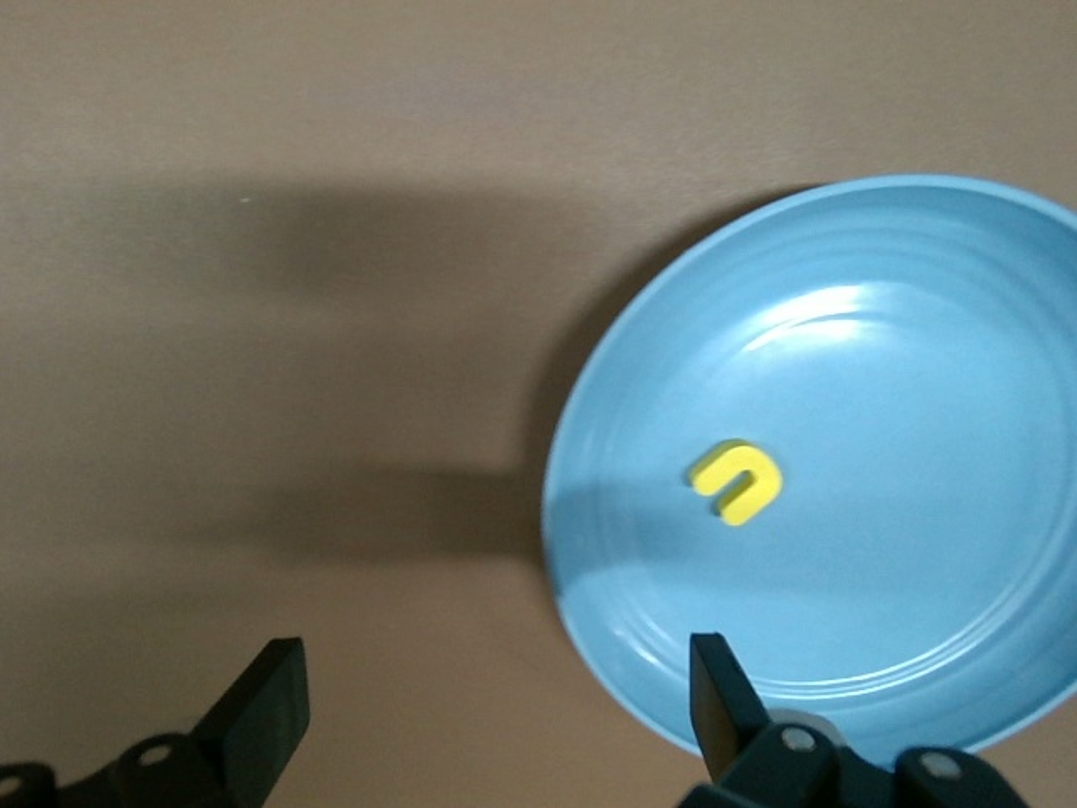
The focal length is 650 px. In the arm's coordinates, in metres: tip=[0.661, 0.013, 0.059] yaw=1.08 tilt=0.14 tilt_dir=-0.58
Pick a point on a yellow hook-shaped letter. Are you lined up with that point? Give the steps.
Yellow hook-shaped letter: at (734, 462)
Spot straight below the gripper: (511, 536)
Gap right in the image ≈ 0.071 m
Gap up in the image ≈ 0.030 m
Image right, in the arm's axes = (cos(yaw), sin(yaw)) = (cos(1.08), sin(1.08)) = (0.471, 0.882)
Image up, in the arm's axes = (-sin(yaw), cos(yaw)) = (-0.882, 0.471)
Move = gap right × image right + gap up × image up = 0.071 × (0.471, 0.882) + 0.030 × (-0.882, 0.471) = (0.007, 0.077) m
New position = tip + move = (0.661, 0.013) + (0.007, 0.077) = (0.668, 0.090) m
Distance to move = √(0.007² + 0.077²) = 0.077 m
Lined up (within 0.02 m)? 0.077 ≥ 0.02, so no
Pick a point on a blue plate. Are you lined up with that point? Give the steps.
Blue plate: at (872, 332)
Spot straight below the gripper: (511, 536)
Gap right in the image ≈ 0.114 m
Gap up in the image ≈ 0.070 m
Image right, in the arm's axes = (cos(yaw), sin(yaw)) = (cos(1.08), sin(1.08)) = (0.471, 0.882)
Image up, in the arm's axes = (-sin(yaw), cos(yaw)) = (-0.882, 0.471)
Move = gap right × image right + gap up × image up = 0.114 × (0.471, 0.882) + 0.070 × (-0.882, 0.471) = (-0.008, 0.134) m
New position = tip + move = (0.661, 0.013) + (-0.008, 0.134) = (0.653, 0.147) m
Distance to move = √((-0.008)² + 0.134²) = 0.134 m
Lined up (within 0.02 m)? 0.134 ≥ 0.02, so no
